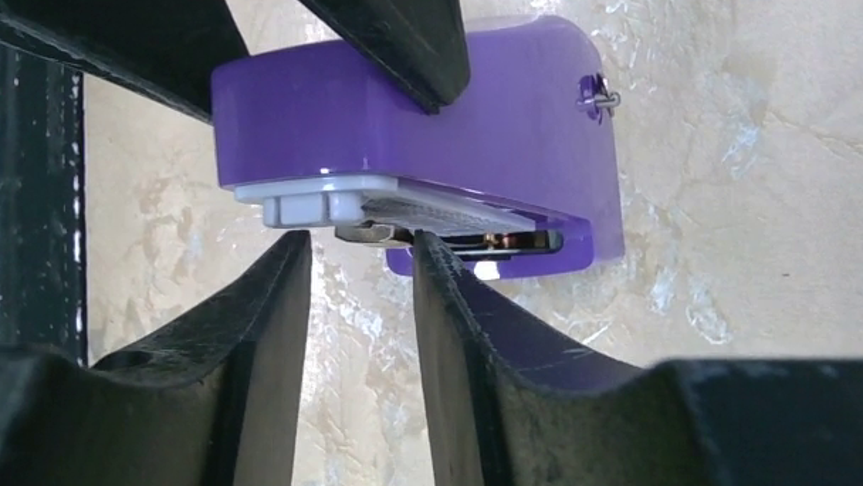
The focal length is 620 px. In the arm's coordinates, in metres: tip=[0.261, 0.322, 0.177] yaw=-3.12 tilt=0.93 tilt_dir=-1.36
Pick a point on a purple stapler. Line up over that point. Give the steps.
Purple stapler: at (487, 174)
Where the gripper would land: (440, 253)
Error right in the picture ≈ 0.032 m
Error up in the picture ≈ 0.024 m
Picture right, in the arm's axes = (cos(yaw), sin(yaw)) = (cos(-3.12), sin(-3.12)) = (-1.000, -0.022)
Picture up, in the arm's axes = (-sin(yaw), cos(yaw)) = (0.022, -1.000)
Move = error right × picture right + error up × picture up = 0.032 × (-1.000, -0.022) + 0.024 × (0.022, -1.000) = (-0.031, -0.025) m
Target = tip + move = (0.261, 0.322) + (-0.031, -0.025) = (0.230, 0.297) m
Length of the move = √((-0.031)² + (-0.025)²) = 0.040 m
Already lined up (within 0.02 m)? 0.040 ≥ 0.02, so no
